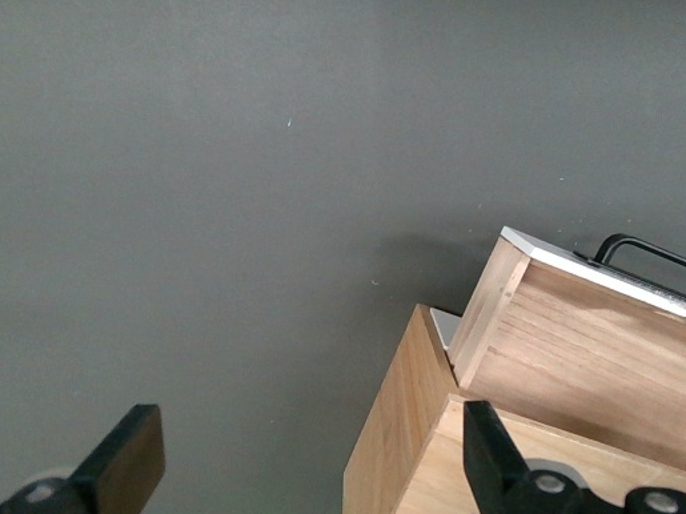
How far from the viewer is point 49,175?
1.869 feet

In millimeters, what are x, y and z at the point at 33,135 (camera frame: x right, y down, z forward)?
(-337, -133, 557)

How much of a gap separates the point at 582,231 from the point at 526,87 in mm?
175

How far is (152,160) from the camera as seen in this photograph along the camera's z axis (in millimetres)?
564

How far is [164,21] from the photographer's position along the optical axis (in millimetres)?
523

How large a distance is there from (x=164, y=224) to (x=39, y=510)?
1.678 feet

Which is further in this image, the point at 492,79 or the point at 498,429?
the point at 492,79

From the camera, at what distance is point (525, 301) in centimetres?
48.1

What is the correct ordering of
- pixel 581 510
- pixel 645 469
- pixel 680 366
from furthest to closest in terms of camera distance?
pixel 680 366 → pixel 645 469 → pixel 581 510

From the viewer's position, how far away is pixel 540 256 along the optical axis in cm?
40.0

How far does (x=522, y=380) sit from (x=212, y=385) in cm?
36.7

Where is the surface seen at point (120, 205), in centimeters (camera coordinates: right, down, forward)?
(-25.0, -5.8, 57.9)

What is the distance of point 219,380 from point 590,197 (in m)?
0.49

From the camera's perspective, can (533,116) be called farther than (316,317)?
No

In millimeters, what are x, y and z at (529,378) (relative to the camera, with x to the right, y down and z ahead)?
(180, 118, 499)

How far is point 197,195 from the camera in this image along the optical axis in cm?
57.5

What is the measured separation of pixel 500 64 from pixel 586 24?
96 millimetres

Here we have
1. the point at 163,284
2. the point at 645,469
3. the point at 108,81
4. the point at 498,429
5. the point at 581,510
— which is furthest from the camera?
the point at 163,284

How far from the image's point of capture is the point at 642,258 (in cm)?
59.2

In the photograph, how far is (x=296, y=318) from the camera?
616 millimetres

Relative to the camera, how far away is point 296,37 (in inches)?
20.72

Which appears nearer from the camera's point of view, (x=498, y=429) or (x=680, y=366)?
(x=498, y=429)

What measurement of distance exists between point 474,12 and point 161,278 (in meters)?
0.45
